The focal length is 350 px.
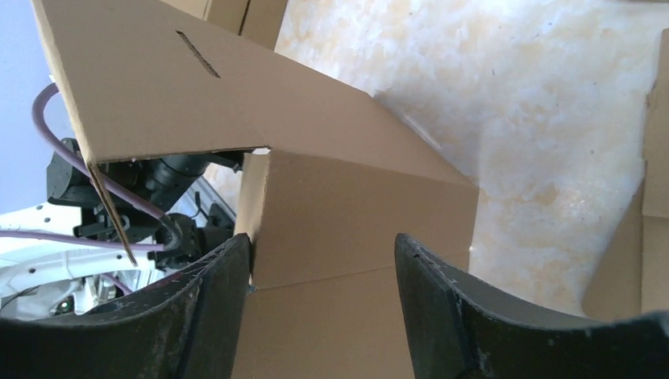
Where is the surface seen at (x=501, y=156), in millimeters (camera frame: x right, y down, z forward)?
(156, -31, 324)

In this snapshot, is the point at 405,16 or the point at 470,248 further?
the point at 405,16

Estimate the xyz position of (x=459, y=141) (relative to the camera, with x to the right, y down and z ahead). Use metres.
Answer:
(0.127, -0.049, 0.354)

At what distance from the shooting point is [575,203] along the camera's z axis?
28.2cm

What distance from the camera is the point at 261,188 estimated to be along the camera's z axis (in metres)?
0.14

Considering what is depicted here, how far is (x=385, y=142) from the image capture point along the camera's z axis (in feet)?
0.83

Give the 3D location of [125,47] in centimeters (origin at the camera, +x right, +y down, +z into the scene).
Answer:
(-8.8, -5.9, 14.5)

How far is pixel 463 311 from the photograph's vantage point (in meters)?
0.07

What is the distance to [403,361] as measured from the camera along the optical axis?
0.26 metres

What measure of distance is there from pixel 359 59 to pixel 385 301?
0.33m

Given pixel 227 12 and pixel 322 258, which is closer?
pixel 322 258

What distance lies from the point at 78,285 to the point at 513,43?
62.8 cm

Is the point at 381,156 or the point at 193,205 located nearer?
the point at 381,156

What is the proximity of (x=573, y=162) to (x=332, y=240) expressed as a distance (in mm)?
232

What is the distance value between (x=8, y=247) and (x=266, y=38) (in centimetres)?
44.4

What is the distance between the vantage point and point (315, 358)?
178 millimetres

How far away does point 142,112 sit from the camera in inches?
4.58

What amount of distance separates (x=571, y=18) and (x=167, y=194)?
0.41 m

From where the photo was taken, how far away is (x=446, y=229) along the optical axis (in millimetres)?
283

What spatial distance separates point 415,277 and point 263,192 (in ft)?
0.22

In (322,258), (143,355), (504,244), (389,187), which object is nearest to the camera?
(143,355)

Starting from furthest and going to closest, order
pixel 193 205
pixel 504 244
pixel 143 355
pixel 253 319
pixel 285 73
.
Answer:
1. pixel 193 205
2. pixel 504 244
3. pixel 285 73
4. pixel 253 319
5. pixel 143 355

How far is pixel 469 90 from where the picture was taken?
13.72 inches
